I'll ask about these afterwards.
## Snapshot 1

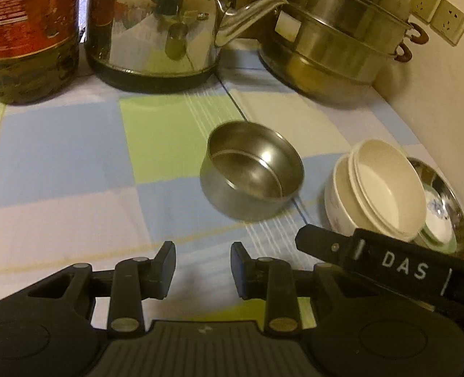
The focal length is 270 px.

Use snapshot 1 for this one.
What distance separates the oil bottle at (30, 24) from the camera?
Looks like 20.5 cm.
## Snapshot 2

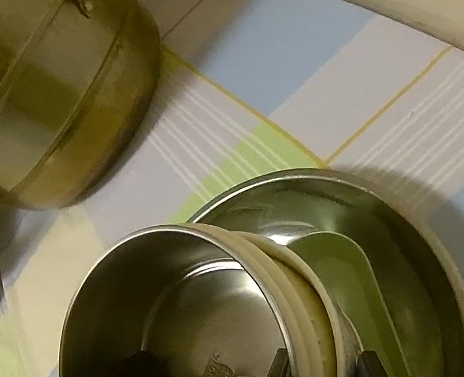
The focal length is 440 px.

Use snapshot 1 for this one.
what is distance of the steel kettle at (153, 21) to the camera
It's 28.9 cm away.
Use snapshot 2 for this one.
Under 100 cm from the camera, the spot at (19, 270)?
Yes.
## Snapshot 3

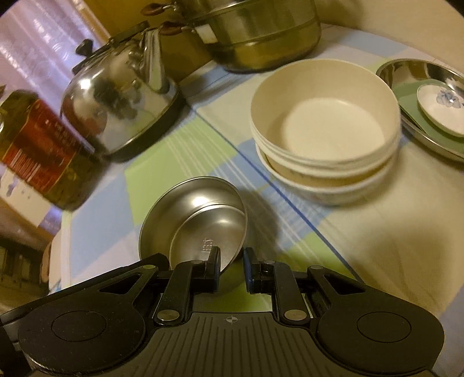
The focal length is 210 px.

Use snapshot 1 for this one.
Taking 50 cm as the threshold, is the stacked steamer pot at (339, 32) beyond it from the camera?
No.
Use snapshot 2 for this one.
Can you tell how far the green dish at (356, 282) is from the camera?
The camera is 21.9 cm from the green dish at (356, 282).
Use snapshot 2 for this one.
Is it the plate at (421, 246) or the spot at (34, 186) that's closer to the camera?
The plate at (421, 246), I think.
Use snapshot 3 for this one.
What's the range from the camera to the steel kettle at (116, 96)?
Looks like 30.3 cm.
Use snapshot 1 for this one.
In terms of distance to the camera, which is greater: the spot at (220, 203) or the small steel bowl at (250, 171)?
The small steel bowl at (250, 171) is farther.
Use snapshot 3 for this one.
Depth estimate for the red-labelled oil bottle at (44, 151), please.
29.0 cm from the camera.
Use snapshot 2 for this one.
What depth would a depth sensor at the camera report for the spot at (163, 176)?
About 38.1 cm from the camera.
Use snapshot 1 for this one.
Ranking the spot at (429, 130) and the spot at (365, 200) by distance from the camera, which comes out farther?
Farther: the spot at (429, 130)
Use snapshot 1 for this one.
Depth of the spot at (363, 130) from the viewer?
I'd estimate 47.8 cm.
